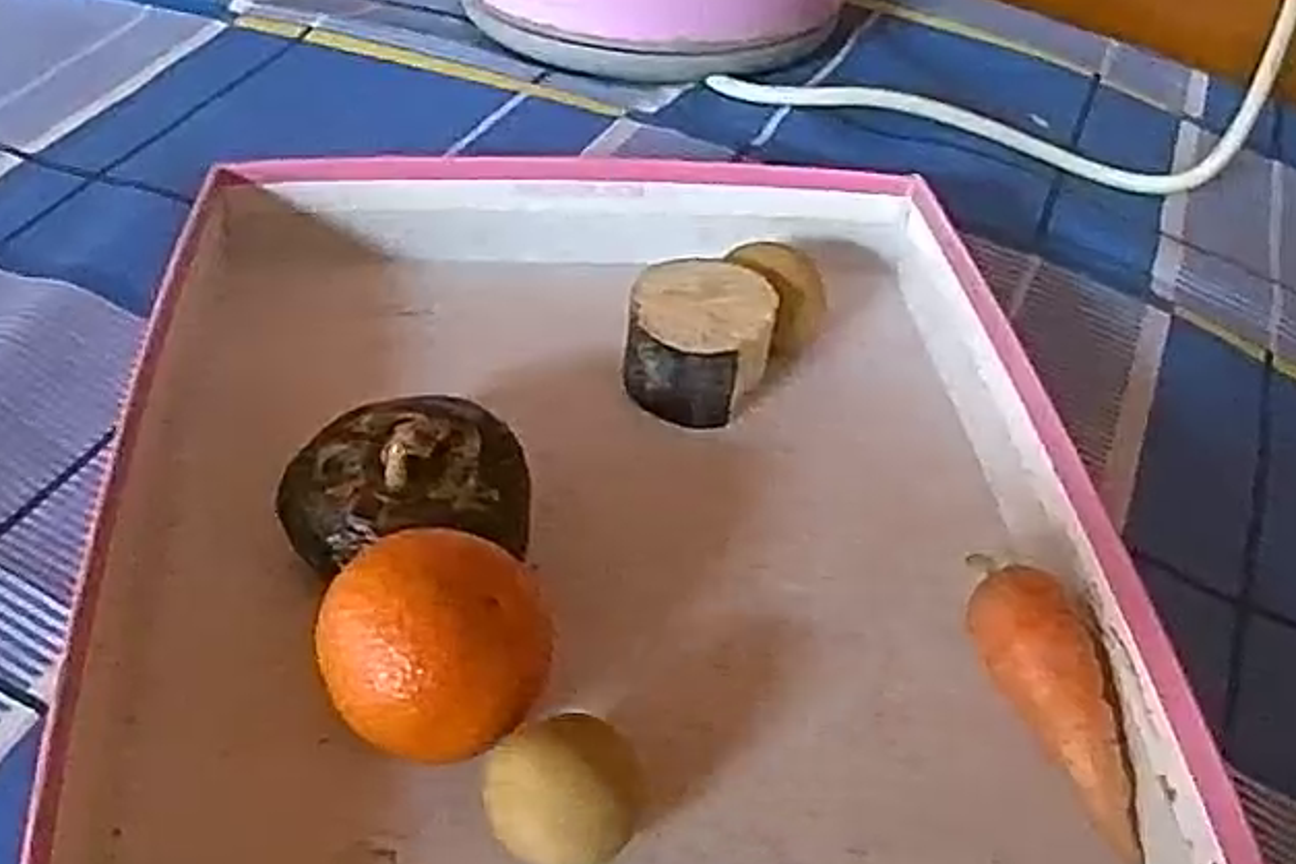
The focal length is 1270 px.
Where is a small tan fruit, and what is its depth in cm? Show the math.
Pixel: (559, 790)
Opposite edges: (486, 812), (636, 782)
Apparent size = sqrt((636 - 486)**2 + (812 - 782)**2) = 153 px
True size ~ 2.4 cm
Depth = focal length * true size / apparent size = 1270 * 2.4 / 153 = 19.9 cm
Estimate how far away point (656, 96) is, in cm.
40.0
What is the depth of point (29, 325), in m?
0.293
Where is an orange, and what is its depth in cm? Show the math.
Pixel: (435, 645)
Opposite edges: (313, 648), (554, 648)
Apparent size = 554 - 313 = 241 px
True size ~ 3.9 cm
Depth = focal length * true size / apparent size = 1270 * 3.9 / 241 = 20.6 cm
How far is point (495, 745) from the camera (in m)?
0.201
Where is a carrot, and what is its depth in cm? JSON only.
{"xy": [1059, 693], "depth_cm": 22.1}
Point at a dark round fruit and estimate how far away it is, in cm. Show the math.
Pixel: (404, 484)
Opposite edges: (276, 499), (526, 467)
Apparent size = sqrt((526 - 276)**2 + (499 - 467)**2) = 252 px
True size ~ 4.8 cm
Depth = focal length * true size / apparent size = 1270 * 4.8 / 252 = 24.2 cm
